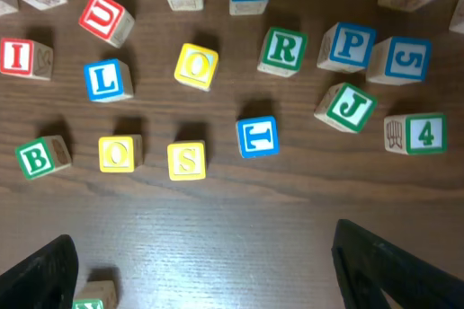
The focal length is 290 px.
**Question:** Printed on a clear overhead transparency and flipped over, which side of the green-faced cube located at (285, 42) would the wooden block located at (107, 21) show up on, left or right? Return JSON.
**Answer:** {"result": "right"}

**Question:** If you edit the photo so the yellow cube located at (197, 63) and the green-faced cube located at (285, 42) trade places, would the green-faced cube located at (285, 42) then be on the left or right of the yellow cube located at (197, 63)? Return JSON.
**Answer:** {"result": "left"}

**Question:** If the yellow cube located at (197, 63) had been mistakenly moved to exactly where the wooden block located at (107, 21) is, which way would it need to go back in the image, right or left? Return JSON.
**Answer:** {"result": "right"}

